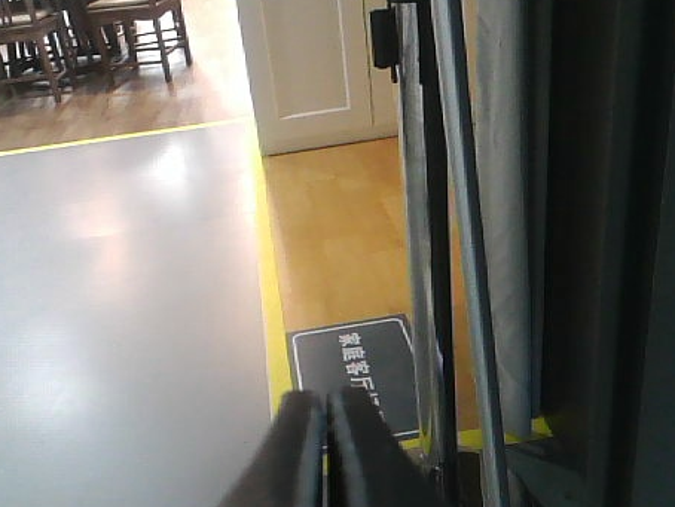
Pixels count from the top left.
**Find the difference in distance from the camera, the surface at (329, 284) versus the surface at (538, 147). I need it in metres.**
0.95

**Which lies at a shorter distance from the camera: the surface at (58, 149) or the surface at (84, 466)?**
surface at (84, 466)

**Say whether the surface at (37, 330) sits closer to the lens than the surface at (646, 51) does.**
no

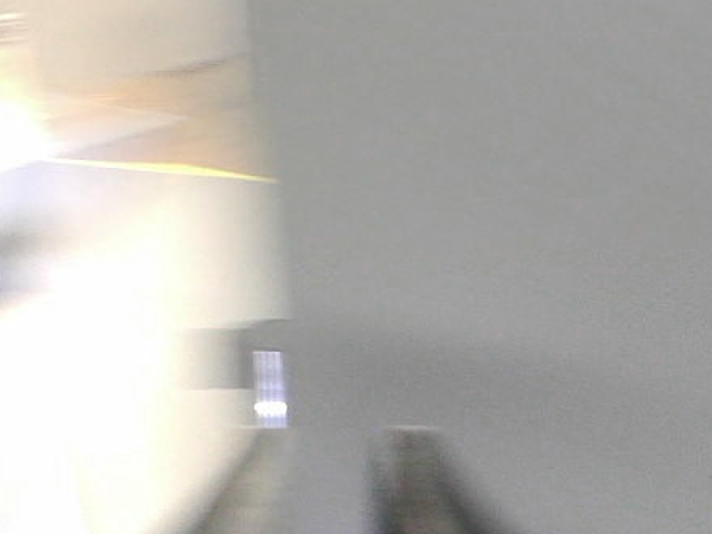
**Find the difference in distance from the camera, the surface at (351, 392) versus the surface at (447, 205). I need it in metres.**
0.05

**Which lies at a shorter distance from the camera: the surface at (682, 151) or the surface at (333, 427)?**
surface at (682, 151)

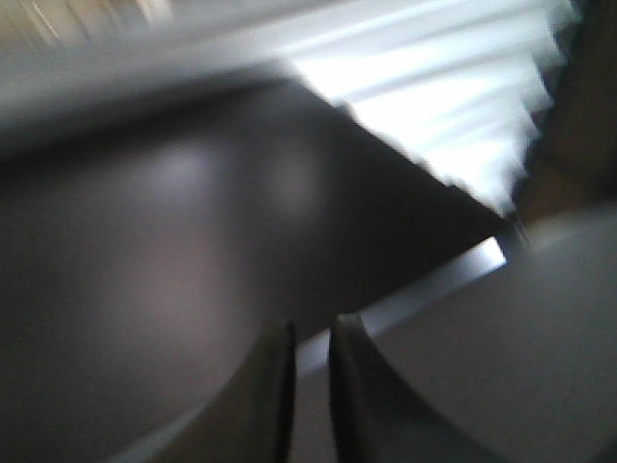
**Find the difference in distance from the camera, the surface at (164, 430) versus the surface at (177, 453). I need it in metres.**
0.42

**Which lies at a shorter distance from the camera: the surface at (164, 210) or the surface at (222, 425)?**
surface at (222, 425)

